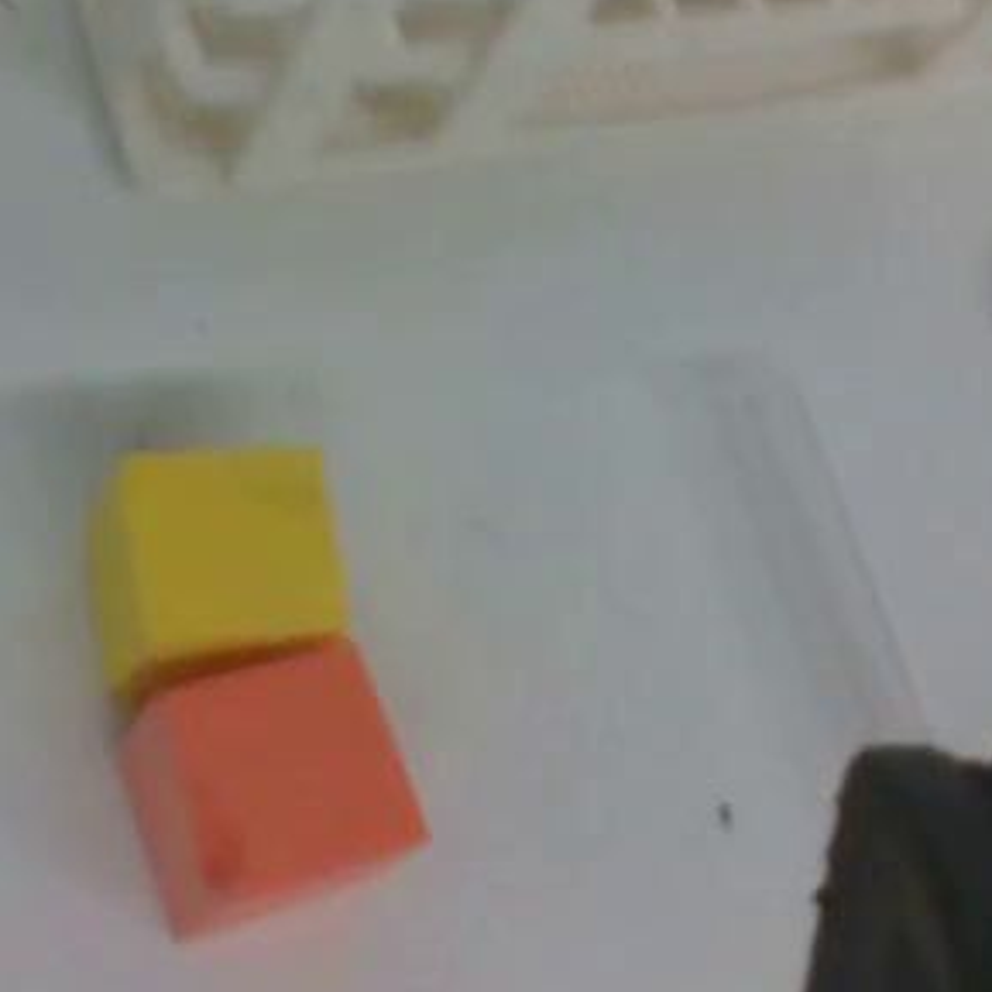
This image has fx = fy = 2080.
How wide is the orange cube, for grasping purposes, in cm? Digits only.
4.6
Tell me if the yellow block is wider than 2 centimeters.
yep
